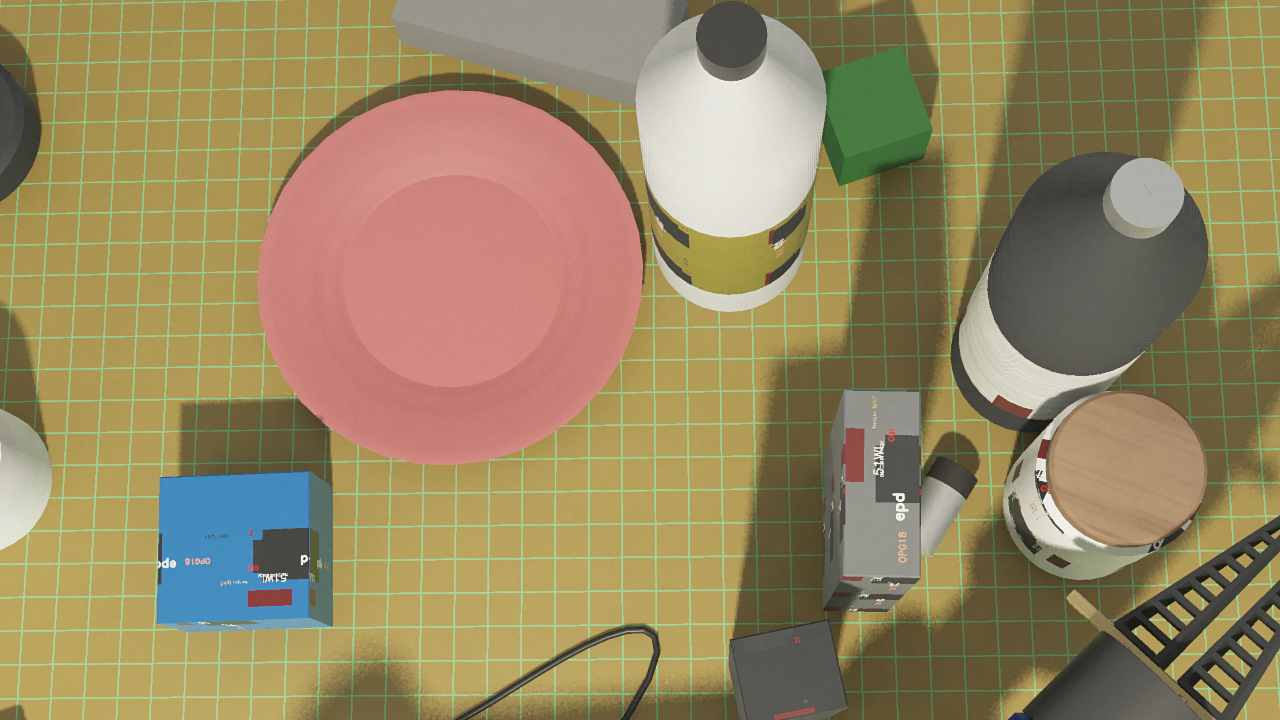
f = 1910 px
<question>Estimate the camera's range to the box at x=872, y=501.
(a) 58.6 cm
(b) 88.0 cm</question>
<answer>(b) 88.0 cm</answer>
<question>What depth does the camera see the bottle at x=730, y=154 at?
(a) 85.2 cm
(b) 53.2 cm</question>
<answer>(a) 85.2 cm</answer>
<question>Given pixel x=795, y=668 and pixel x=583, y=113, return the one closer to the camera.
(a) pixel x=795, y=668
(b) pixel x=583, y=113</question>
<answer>(a) pixel x=795, y=668</answer>
